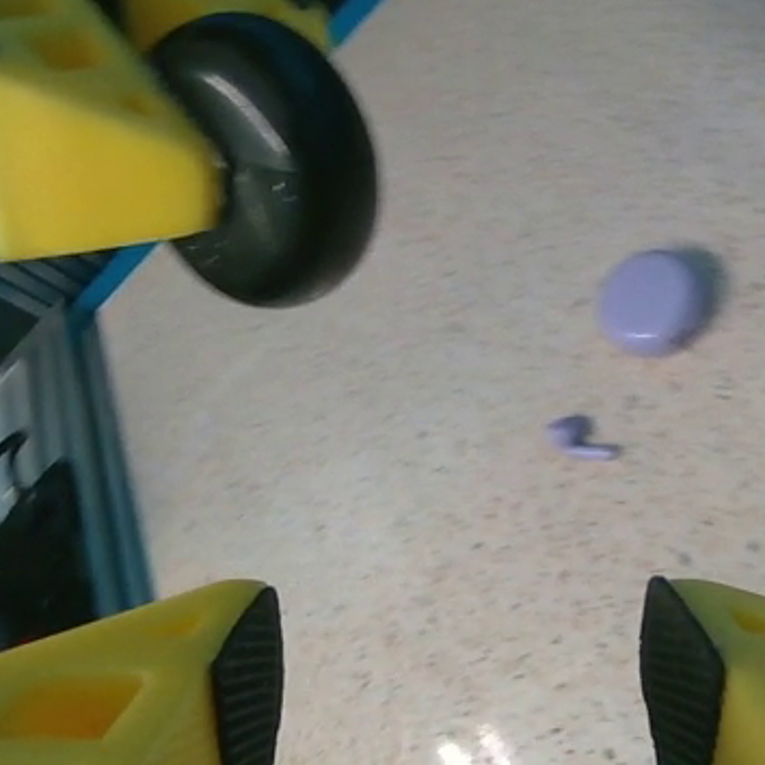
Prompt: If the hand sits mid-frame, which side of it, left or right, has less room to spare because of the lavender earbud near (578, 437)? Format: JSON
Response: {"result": "right"}

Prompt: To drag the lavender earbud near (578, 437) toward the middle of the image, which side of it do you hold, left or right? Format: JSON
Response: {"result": "left"}

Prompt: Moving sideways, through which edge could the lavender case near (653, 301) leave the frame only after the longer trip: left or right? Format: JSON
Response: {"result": "left"}

